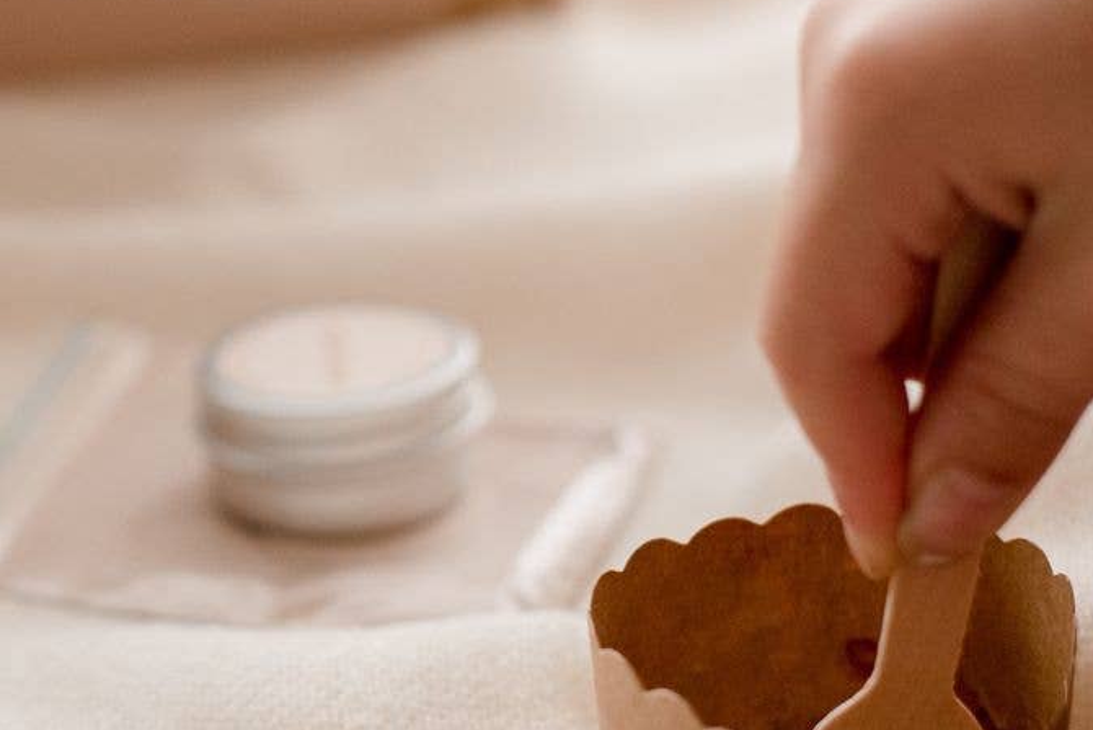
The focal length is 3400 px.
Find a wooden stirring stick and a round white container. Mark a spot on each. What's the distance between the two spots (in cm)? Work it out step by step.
Wooden stirring stick: pixel (922, 598), depth ≈ 40.7 cm
Round white container: pixel (340, 415), depth ≈ 50.8 cm
Gap across the image ≈ 7.6 cm
Depth gap = 50.8 - 40.7 = 10.1 cm
Straight-line distance = √(gap across the image² + depth gap²) = √(7.6² + 10.1²) = 12.6 cm
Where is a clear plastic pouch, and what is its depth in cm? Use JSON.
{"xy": [199, 562], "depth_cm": 51.4}
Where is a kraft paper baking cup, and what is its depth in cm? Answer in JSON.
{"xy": [775, 683], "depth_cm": 44.5}
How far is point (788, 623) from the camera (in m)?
0.45
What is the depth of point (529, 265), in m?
0.58
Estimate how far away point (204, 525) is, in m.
0.53
